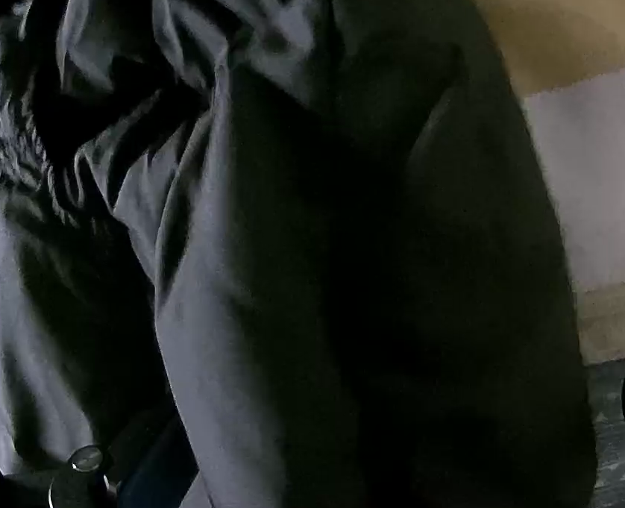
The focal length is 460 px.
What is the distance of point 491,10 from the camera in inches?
3.44

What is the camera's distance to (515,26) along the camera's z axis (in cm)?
8.5

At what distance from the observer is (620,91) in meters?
0.07

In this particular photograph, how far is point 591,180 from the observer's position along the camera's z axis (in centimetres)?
8.1

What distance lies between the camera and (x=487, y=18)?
8.8 centimetres

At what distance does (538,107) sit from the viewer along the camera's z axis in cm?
8.5

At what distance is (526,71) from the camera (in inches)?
3.36

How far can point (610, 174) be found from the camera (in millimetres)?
79

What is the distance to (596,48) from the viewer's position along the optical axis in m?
0.08
